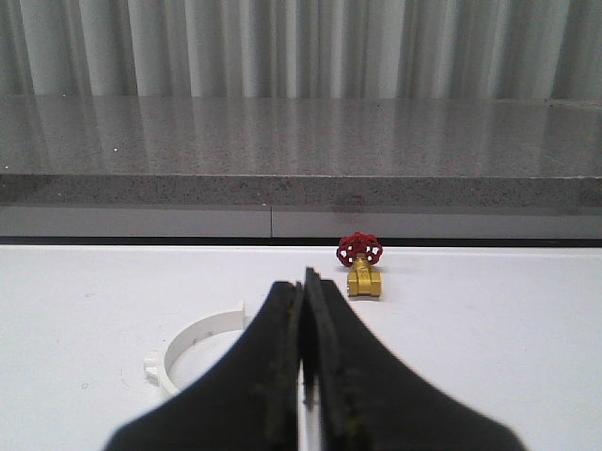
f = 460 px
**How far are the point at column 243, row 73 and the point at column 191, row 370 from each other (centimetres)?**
79.7

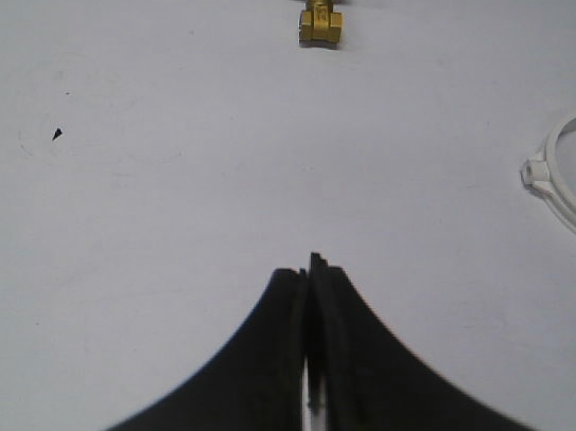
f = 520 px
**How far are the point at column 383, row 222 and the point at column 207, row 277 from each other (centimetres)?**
12.3

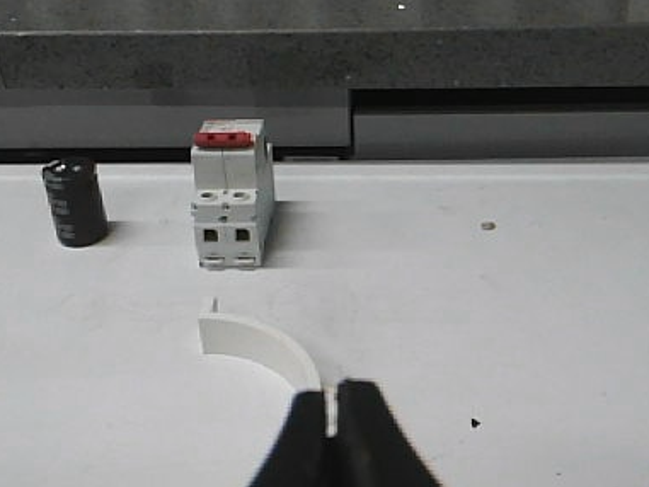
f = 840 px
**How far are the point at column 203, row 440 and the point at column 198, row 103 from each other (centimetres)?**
27.3

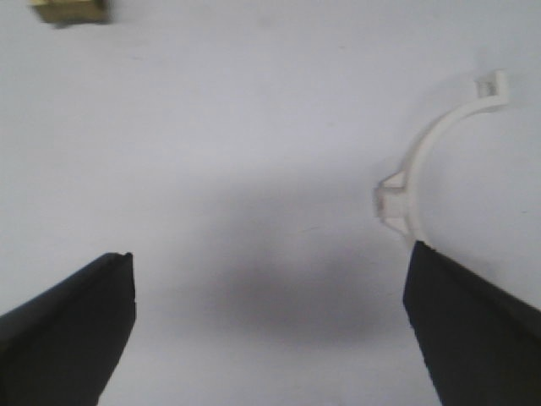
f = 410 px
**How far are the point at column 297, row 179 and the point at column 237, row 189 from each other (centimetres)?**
3.7

